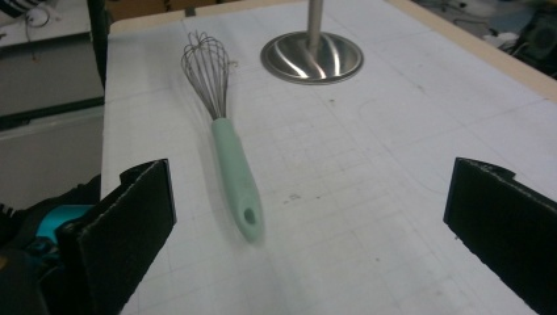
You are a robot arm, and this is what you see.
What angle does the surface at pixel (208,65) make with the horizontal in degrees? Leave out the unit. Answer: 0
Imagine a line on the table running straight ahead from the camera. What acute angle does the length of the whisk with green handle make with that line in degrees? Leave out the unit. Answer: 14
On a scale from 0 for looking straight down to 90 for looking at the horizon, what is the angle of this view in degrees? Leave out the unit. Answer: 42
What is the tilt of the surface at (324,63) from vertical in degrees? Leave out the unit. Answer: 82
